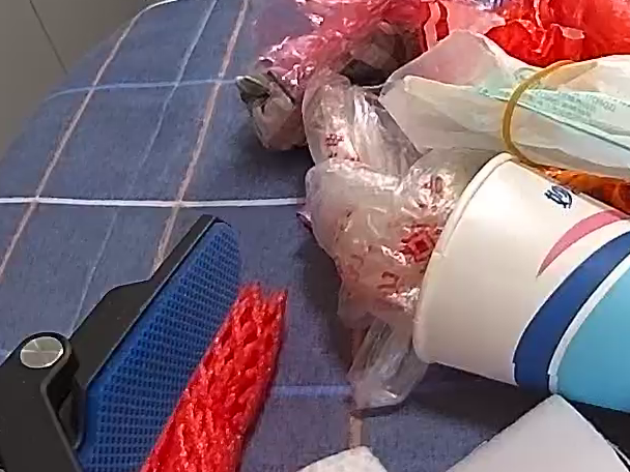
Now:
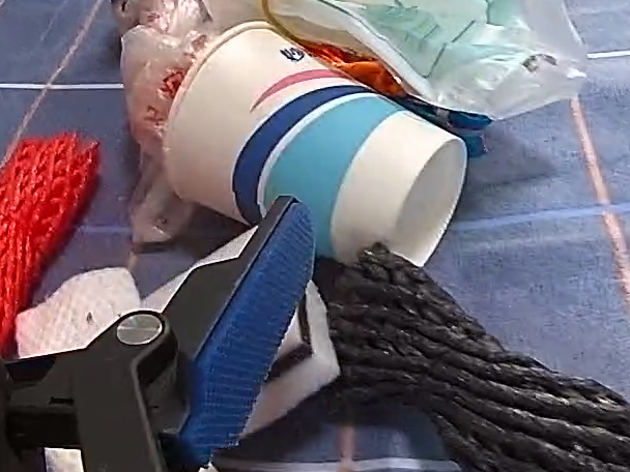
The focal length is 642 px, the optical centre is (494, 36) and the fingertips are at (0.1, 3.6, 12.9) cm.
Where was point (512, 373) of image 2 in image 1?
out of view
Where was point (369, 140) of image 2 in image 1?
out of view
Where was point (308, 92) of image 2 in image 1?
[599, 248]
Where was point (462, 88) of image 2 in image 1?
out of view
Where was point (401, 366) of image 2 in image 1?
out of view
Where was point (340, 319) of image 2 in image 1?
out of view
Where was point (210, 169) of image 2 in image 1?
[483, 341]
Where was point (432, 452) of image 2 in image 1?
out of view
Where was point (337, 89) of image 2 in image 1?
[628, 238]
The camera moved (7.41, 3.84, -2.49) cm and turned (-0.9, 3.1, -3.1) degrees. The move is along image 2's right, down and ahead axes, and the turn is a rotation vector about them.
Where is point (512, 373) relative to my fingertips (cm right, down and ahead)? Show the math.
In image 1: out of view, so can't triangulate
Estimated depth ≈ 13.3 cm
Right of the camera ≈ 0.4 cm
Down from the camera ≈ 7.8 cm
From the fingertips = (right, down, depth) − fingertips = (0.4, 7.8, 13.3) − (0.1, 3.6, 12.9) = (0.3, 4.2, 0.4) cm
Between the fingers? no
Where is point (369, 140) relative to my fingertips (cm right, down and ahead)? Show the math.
In image 1: out of view, so can't triangulate
Estimated depth ≈ 18.3 cm
Right of the camera = (x − centre x) × depth / focal length = (369 − 494) × 18.3 / 642 = -3.6 cm
Down from the camera = (y − centre y) × depth / focal length = (140 − 36) × 18.3 / 642 = 3.0 cm
From the fingertips = (right, down, depth) − fingertips = (-3.6, 3.0, 18.3) − (0.1, 3.6, 12.9) = (-3.7, -0.6, 5.4) cm
Between the fingers? no
